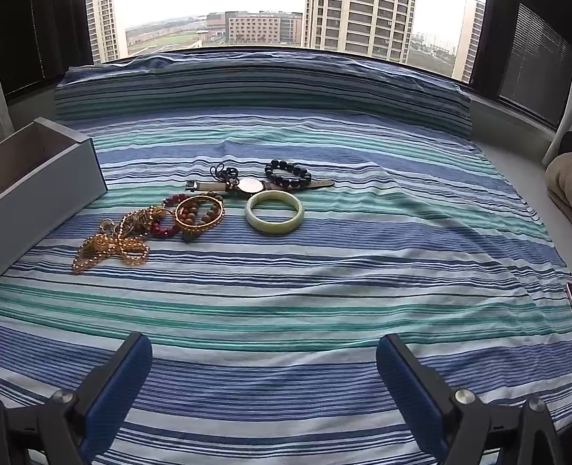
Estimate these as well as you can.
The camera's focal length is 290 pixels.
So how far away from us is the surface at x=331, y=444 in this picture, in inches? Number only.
7.4

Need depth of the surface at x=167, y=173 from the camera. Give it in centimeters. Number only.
44.1

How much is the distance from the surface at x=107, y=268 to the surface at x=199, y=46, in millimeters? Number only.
724

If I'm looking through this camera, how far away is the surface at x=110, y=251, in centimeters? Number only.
31.2

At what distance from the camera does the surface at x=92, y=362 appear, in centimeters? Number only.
21.5

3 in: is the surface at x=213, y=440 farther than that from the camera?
yes

